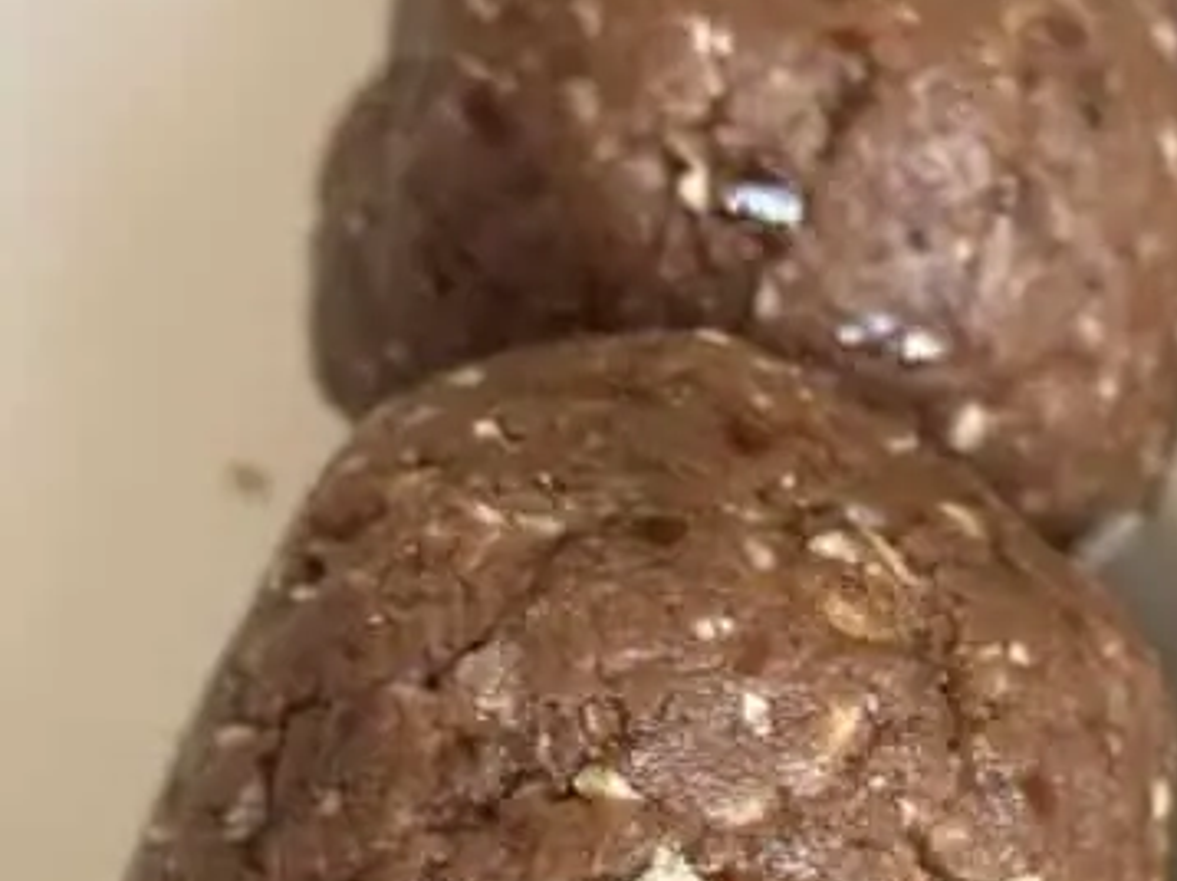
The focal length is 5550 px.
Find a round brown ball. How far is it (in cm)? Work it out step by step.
Pixel: (662, 784)
Endpoints: (185, 741), (1165, 823)
Apparent size = √((1165 − 185)² + (823 − 741)²) = 983 px
Physical size ≈ 3.6 cm
Depth = focal length × physical size ÷ apparent size = 5550 × 3.6 ÷ 983 = 20.3 cm
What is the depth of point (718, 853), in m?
0.201
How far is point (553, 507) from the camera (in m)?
0.204
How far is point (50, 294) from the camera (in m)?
0.246
